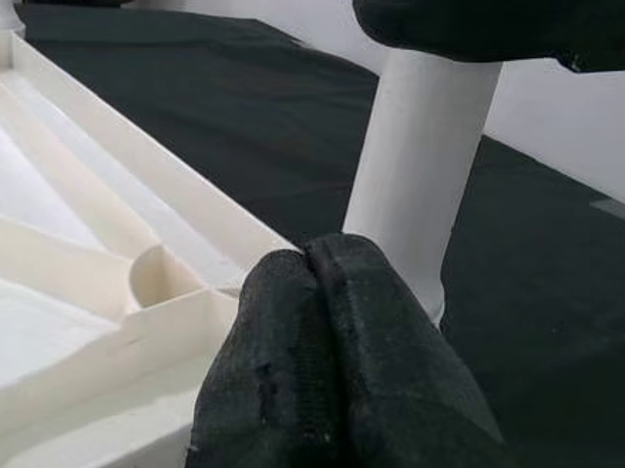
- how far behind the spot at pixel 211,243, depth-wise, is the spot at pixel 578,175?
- ~12.0 inches
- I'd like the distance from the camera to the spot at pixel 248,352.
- ~2.7 inches
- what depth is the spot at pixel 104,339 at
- ~6.7 inches
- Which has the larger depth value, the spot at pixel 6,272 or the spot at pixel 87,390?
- The spot at pixel 6,272
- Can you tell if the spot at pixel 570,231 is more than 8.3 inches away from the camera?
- Yes
